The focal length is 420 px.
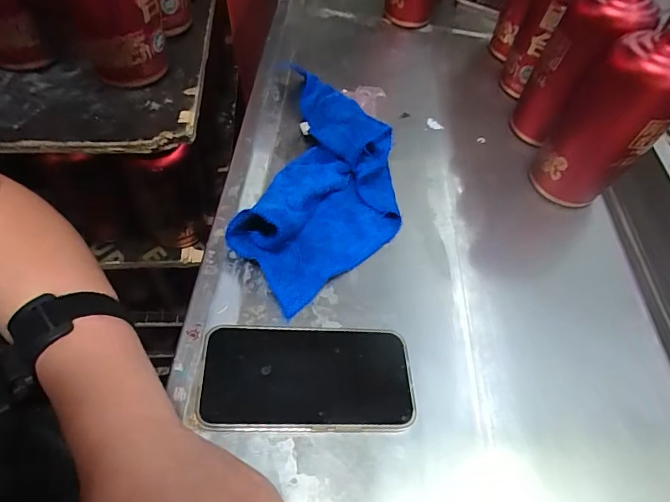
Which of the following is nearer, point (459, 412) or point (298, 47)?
point (459, 412)

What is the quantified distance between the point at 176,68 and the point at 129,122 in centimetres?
8.9

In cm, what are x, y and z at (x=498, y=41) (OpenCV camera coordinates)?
(24.2, -31.1, 63.4)

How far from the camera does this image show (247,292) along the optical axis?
36.2 centimetres

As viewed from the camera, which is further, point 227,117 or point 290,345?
point 227,117

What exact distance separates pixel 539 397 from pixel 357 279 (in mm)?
276

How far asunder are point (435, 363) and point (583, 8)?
38.8 centimetres

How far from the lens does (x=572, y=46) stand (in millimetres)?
440

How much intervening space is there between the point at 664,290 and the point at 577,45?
0.860 feet

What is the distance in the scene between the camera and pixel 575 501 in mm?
465

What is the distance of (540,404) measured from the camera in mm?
493

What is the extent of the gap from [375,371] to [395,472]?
2.75 inches

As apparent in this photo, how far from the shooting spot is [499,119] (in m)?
0.544

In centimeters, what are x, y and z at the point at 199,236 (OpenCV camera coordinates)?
(-18.0, -1.9, 55.1)

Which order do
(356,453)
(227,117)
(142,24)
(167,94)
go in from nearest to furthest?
(356,453) < (142,24) < (167,94) < (227,117)

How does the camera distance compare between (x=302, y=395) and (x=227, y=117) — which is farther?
(x=227, y=117)

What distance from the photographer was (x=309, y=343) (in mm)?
331

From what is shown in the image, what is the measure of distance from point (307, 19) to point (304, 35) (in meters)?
0.048

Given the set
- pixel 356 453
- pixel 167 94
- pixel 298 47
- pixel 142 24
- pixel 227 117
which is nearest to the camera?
pixel 356 453

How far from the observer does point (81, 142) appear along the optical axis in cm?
37.3

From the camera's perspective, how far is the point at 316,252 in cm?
39.1

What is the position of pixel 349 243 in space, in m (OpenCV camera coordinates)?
(0.013, -0.007, 0.405)

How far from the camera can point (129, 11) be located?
0.364m
